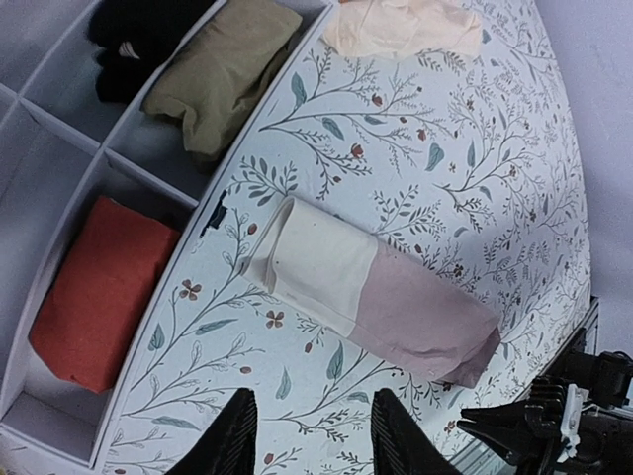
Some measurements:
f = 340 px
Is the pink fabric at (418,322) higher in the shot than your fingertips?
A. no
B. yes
B.
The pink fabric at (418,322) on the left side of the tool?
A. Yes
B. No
B.
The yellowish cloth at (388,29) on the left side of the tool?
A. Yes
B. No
B.
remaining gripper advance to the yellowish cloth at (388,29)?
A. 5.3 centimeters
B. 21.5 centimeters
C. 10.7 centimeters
B.
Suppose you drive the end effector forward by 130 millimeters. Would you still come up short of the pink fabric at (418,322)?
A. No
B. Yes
B.
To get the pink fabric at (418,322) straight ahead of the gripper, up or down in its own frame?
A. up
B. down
B.
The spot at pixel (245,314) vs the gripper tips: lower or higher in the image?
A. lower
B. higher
B.
